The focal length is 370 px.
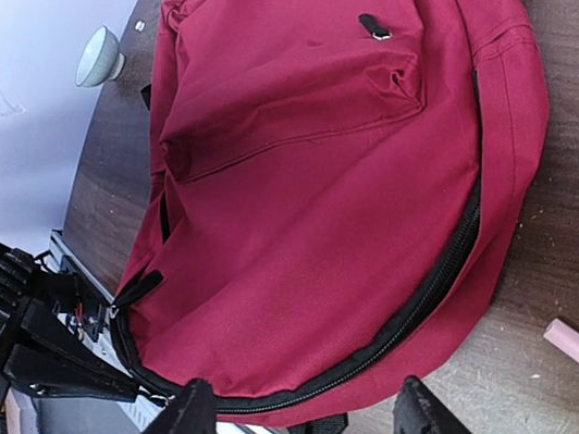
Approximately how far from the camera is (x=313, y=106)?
0.23 meters

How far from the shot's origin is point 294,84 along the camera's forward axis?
0.752 feet

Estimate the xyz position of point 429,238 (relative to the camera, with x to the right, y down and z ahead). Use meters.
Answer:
(0.067, 0.011, 0.169)

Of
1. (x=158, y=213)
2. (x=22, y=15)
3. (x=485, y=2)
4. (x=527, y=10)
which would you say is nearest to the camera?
(x=485, y=2)

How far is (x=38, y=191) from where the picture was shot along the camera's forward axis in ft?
1.97

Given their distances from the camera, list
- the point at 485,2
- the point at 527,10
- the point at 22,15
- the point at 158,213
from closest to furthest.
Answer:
1. the point at 485,2
2. the point at 527,10
3. the point at 158,213
4. the point at 22,15

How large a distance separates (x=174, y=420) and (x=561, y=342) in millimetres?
191

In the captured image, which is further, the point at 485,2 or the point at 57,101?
the point at 57,101

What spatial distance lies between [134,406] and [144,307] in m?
0.20

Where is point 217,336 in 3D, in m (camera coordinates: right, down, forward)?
(-0.038, 0.063, 0.184)

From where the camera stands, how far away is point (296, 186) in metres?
0.23

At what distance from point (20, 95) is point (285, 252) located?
0.65 m

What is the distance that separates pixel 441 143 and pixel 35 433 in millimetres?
889

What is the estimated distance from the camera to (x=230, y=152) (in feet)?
0.91

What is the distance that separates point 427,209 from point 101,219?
0.47m

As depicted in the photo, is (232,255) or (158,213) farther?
(158,213)

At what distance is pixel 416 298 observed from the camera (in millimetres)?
151

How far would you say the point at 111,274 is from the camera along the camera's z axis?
0.45 meters

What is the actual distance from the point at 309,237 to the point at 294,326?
46 millimetres

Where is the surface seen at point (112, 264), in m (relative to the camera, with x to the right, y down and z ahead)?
(-0.236, 0.066, 0.454)

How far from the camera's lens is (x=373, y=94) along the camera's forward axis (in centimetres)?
20.7

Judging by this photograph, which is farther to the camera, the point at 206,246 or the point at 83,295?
the point at 83,295

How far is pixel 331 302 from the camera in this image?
16.9cm
